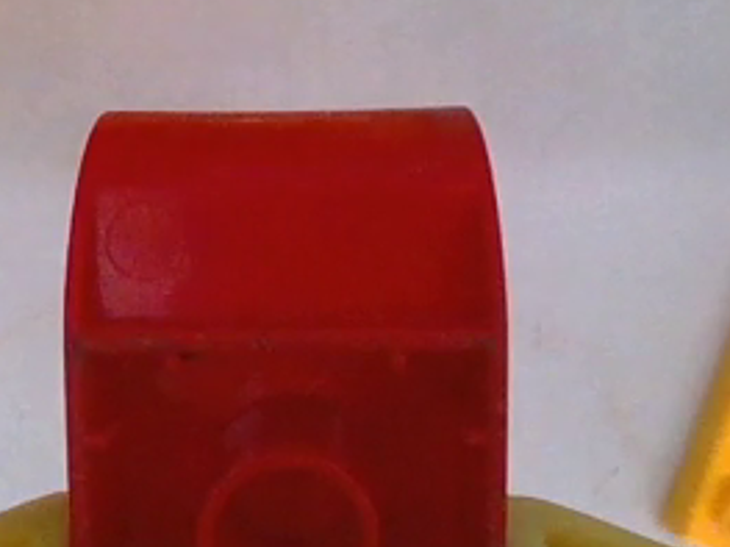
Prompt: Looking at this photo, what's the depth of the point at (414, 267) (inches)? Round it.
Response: around 3 in

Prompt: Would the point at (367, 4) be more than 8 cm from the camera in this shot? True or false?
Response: true

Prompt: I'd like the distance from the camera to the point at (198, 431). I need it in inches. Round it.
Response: around 3 in

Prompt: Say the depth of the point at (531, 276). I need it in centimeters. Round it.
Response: around 20 cm

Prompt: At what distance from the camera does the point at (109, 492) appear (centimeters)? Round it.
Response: around 8 cm

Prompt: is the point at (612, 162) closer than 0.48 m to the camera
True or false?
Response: true

